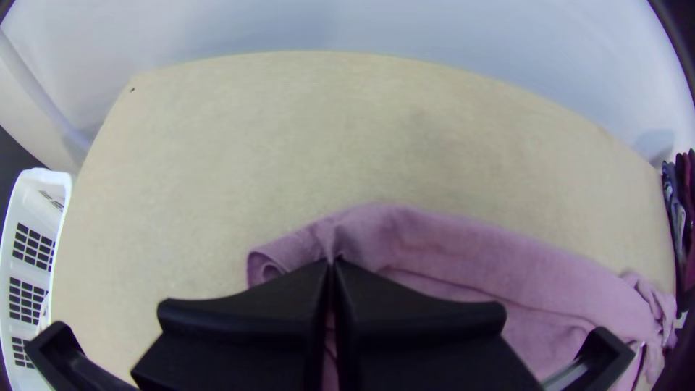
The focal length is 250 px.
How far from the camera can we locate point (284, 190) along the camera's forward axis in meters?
0.138

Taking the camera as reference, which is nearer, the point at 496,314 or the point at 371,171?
the point at 496,314

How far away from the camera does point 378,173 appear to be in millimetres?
140

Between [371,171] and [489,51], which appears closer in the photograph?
[371,171]

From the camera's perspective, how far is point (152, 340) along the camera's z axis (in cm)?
10.4

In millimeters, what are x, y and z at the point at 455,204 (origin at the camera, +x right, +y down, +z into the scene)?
(72, 2, 132)

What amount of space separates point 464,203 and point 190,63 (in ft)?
0.891

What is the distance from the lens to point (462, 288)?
11.3 centimetres

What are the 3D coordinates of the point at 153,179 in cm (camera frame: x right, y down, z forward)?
(-12.6, -1.5, 14.6)

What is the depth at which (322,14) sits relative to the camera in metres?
0.193

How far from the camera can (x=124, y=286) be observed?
11.7 centimetres

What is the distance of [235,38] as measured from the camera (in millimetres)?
218

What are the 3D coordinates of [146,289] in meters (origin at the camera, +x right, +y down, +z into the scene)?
(-0.114, 0.056, 0.117)

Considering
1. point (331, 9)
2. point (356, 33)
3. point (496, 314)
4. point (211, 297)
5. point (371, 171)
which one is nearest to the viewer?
point (496, 314)

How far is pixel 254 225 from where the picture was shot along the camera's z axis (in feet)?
0.431

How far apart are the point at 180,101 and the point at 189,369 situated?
0.692 ft

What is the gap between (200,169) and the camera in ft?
0.481

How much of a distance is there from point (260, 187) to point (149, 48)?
0.277 meters

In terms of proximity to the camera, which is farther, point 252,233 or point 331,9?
point 331,9

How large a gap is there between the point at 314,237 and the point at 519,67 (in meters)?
0.293

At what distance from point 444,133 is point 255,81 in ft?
0.480

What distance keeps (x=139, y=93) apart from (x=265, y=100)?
163 mm

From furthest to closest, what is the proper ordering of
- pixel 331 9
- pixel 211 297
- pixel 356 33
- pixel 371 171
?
1. pixel 356 33
2. pixel 331 9
3. pixel 371 171
4. pixel 211 297
